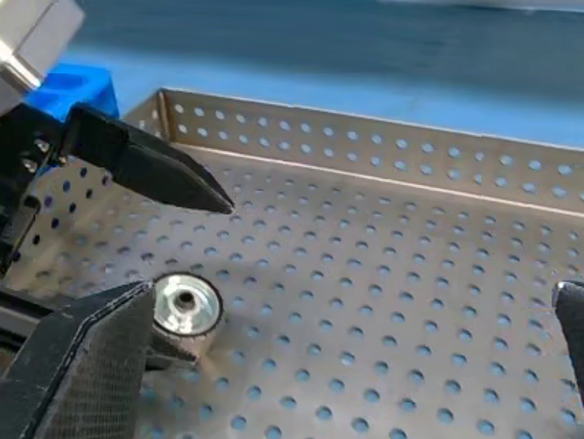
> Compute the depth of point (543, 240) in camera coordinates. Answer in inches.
11.9 inches
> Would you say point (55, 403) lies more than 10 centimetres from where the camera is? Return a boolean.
false
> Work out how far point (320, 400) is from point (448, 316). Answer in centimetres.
7.3 centimetres
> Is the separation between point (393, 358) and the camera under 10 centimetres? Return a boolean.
false
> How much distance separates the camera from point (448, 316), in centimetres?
26.1 centimetres
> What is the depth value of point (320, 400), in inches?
9.0 inches
